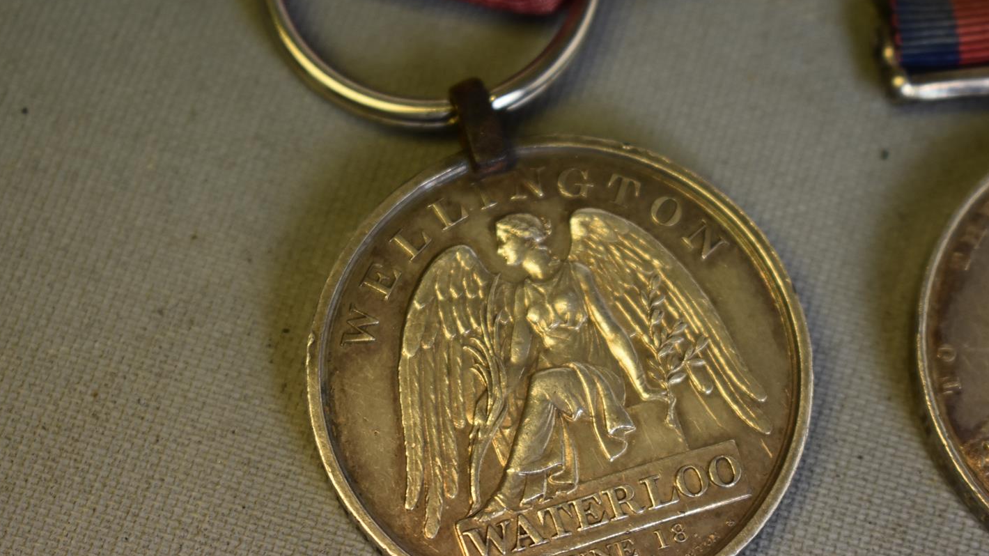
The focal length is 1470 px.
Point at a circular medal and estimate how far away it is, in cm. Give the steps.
Position in the image: (559, 382)
Edges: (308, 371), (811, 389)
Size in the image = √((811 - 308)² + (389 - 371)²) = 503 px
Real size ≈ 3.6 cm
Distance from the camera = focal length × real size / size in the image = 1470 × 3.6 / 503 = 10.5 cm
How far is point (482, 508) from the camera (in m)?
0.102
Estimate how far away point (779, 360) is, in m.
0.106
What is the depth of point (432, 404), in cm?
10.4
